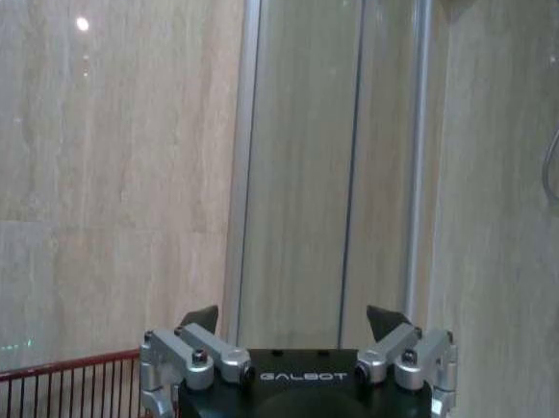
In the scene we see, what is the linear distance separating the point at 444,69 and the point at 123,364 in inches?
51.45

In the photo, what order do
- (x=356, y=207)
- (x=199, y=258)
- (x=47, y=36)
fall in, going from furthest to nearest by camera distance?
1. (x=199, y=258)
2. (x=47, y=36)
3. (x=356, y=207)

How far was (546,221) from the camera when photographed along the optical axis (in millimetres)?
932

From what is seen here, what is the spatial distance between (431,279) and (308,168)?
0.864 metres

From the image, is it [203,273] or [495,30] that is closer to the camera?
[203,273]

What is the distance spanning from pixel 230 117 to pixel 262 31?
0.175 meters

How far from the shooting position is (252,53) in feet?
2.545

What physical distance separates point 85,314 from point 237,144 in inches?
17.02

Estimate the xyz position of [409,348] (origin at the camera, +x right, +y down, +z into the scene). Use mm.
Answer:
(62, 50, 152)

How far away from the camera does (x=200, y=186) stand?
751mm

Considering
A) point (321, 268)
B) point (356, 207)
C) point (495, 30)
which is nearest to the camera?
point (356, 207)

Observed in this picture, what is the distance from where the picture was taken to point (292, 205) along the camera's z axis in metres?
0.609

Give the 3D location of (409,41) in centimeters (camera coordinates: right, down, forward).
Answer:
(18.0, -17.5, 44.0)

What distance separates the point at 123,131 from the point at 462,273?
3.656 feet

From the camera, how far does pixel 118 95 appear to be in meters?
0.657

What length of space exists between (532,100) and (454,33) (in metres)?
0.366

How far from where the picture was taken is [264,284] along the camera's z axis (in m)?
0.668

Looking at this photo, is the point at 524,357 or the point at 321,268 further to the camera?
the point at 524,357

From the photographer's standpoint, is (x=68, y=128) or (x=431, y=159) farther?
(x=431, y=159)

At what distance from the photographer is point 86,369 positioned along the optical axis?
634 mm

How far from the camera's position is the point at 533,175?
0.970 metres

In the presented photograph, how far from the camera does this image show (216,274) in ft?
2.543

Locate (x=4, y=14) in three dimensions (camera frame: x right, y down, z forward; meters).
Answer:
(-0.494, -0.261, 0.561)
